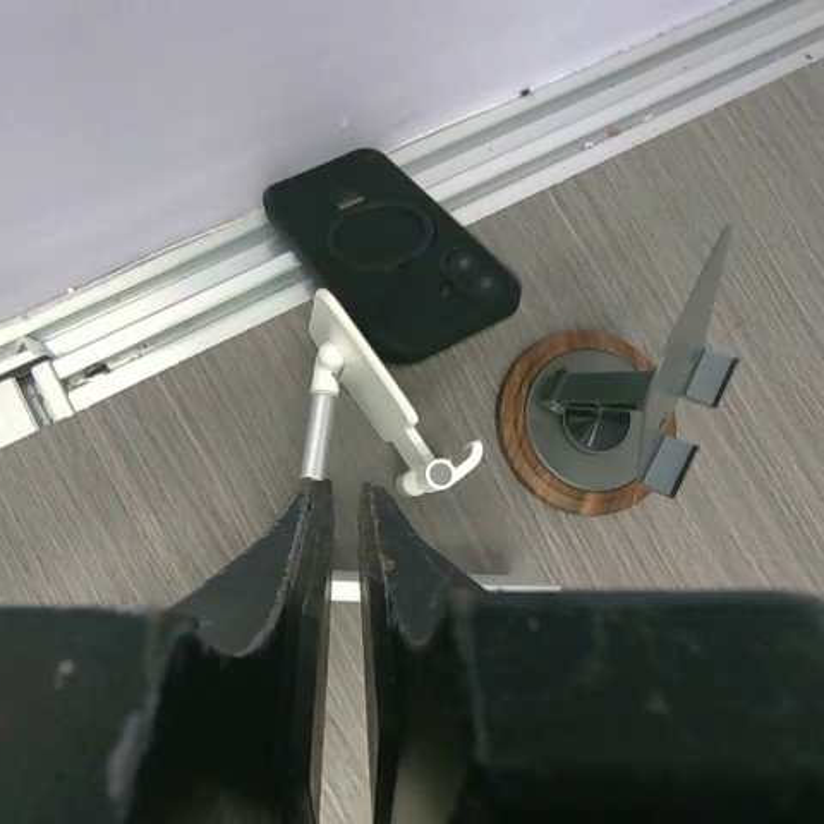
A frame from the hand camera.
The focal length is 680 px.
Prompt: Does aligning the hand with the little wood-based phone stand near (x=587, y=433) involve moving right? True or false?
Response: True

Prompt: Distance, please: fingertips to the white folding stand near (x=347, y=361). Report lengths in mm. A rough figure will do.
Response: 139 millimeters

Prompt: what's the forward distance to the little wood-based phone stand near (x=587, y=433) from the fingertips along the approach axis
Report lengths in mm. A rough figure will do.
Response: 119 millimeters

